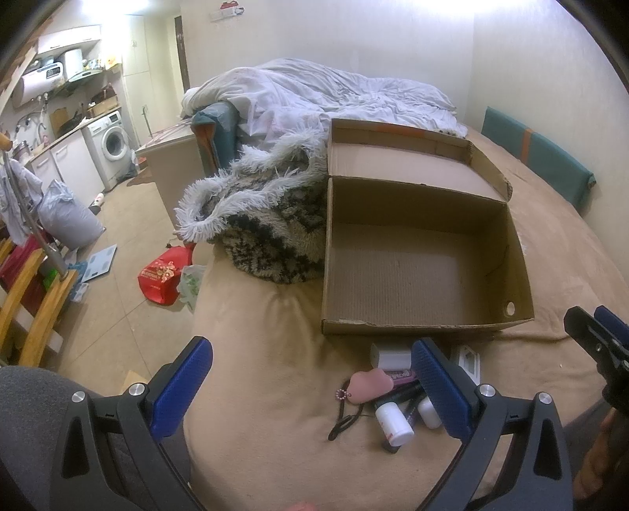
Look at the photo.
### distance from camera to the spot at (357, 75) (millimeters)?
Depth: 1193 millimeters.

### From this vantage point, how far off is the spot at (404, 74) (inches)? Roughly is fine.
Its depth is about 47 inches.

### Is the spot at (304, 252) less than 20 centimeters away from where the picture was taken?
No

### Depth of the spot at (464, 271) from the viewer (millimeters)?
It's 342 millimeters away.

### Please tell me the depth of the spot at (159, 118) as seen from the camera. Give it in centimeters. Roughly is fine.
That's 228 centimeters.

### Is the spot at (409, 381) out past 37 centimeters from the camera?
No

